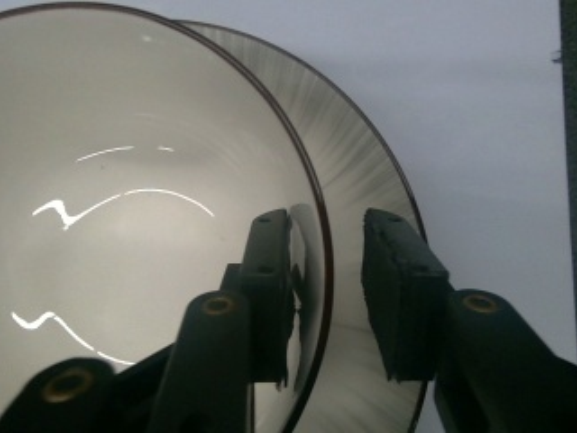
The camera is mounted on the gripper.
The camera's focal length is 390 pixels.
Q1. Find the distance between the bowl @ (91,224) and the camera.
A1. 15.6 cm

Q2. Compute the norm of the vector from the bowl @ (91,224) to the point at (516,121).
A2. 17.1 cm

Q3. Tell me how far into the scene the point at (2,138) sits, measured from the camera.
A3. 13.6 cm

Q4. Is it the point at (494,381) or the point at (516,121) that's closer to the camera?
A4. the point at (494,381)

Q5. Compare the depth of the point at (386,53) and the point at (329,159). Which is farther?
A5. the point at (386,53)

